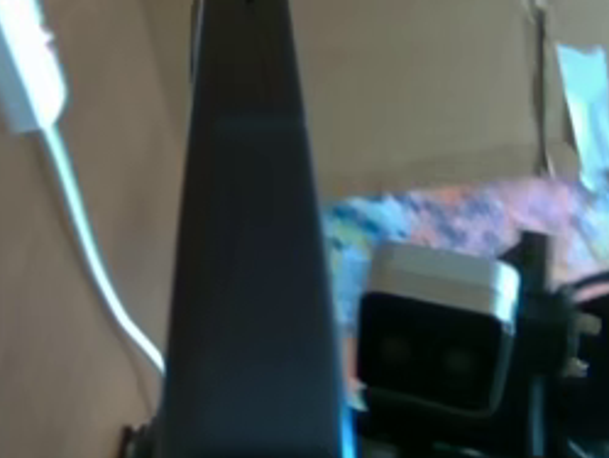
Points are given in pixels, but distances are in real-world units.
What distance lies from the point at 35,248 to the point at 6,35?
0.474ft

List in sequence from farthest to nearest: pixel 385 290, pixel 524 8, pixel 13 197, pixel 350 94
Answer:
pixel 350 94 → pixel 524 8 → pixel 13 197 → pixel 385 290

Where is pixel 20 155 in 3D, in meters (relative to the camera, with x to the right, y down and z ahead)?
(-0.190, -0.049, 0.518)

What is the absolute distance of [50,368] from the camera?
1.746ft

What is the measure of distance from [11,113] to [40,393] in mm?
182

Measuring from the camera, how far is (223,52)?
0.101 meters

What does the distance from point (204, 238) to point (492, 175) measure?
932 mm

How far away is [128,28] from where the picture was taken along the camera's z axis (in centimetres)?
80.9

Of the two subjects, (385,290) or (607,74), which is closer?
(385,290)

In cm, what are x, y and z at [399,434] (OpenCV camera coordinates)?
(3.0, 6.6, 26.6)

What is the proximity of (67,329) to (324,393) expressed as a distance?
0.532 m

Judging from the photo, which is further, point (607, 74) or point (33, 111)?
point (607, 74)

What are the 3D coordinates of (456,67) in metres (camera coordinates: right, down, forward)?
(0.170, -0.184, 0.898)

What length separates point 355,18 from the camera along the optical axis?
87.0 cm

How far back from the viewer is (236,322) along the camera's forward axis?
71 mm

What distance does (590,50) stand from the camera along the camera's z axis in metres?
0.882

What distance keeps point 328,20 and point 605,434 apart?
0.652 metres

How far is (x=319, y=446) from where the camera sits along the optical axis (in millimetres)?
63

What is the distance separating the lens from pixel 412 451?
10.43 inches

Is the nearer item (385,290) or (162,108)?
(385,290)

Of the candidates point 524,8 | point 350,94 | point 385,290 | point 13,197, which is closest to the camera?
point 385,290

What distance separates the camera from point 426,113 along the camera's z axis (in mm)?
933

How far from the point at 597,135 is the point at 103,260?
1.962ft
